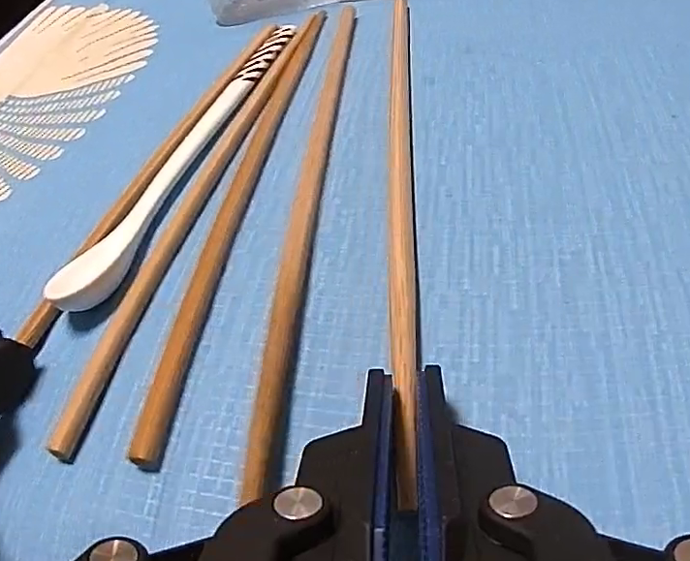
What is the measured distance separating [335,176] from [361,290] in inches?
2.00

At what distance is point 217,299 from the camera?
0.163 m

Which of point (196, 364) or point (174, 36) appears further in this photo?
point (174, 36)

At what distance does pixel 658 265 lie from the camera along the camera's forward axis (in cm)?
14.3

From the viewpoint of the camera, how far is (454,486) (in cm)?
8.7

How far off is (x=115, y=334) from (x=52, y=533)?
58 mm

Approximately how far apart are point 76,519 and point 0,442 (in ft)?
0.134

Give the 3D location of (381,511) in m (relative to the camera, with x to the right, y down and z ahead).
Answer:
(0.005, 0.034, 0.083)

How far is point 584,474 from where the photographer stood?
0.369ft

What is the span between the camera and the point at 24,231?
217 mm

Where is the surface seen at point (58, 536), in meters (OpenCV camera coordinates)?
(-0.070, 0.062, 0.123)

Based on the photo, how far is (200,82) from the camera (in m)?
0.268

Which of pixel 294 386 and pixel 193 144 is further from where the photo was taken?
pixel 193 144

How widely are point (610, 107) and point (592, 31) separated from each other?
0.064 m

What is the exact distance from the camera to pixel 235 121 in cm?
22.5

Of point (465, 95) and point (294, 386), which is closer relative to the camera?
point (294, 386)

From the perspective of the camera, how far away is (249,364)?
0.478 feet

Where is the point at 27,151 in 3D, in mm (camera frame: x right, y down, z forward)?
(-161, -62, 265)

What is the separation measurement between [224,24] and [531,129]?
20.8 centimetres

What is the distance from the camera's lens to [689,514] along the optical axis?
100 millimetres

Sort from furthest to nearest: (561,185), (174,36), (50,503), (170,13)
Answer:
(170,13) > (174,36) > (561,185) > (50,503)

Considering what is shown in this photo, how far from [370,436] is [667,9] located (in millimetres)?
260

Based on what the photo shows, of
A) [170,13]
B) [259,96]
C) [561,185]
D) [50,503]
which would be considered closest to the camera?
[50,503]
